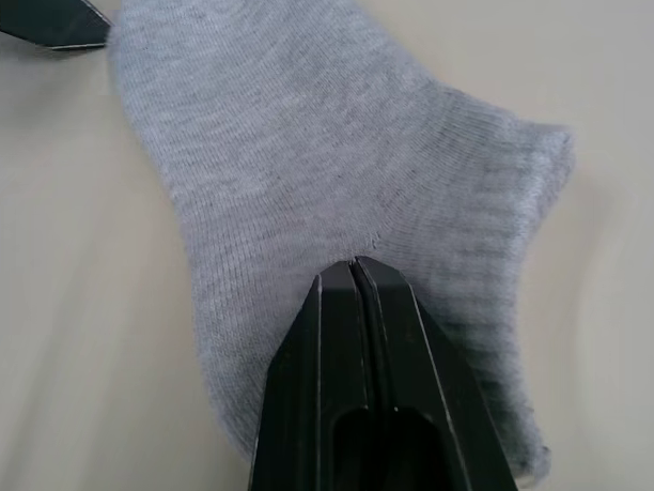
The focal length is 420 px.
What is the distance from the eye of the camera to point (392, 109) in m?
0.103

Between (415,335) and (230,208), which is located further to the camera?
(230,208)

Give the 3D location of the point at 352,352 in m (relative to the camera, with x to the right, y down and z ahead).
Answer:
(0.004, 0.016, 0.062)

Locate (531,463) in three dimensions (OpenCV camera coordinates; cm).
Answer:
(3.5, 3.8, 7.1)

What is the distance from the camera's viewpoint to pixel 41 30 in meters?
0.143

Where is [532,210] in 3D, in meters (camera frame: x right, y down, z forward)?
(0.041, -0.007, 0.082)

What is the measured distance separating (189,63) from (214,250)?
65 millimetres

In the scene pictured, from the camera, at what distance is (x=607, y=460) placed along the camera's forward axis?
0.246 ft

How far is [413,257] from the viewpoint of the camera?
8.7 centimetres

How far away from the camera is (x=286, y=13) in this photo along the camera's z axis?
0.124 meters

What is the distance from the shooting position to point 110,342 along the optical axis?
11.4 cm

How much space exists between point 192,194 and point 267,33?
0.056 m

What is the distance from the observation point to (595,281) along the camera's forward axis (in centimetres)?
8.6

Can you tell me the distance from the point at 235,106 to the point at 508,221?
0.081 metres

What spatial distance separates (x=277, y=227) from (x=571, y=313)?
0.066m

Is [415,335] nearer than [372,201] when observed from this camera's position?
Yes

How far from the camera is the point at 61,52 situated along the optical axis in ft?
0.545

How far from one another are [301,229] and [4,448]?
102mm

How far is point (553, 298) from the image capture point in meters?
0.084

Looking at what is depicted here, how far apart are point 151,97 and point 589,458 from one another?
0.140 metres
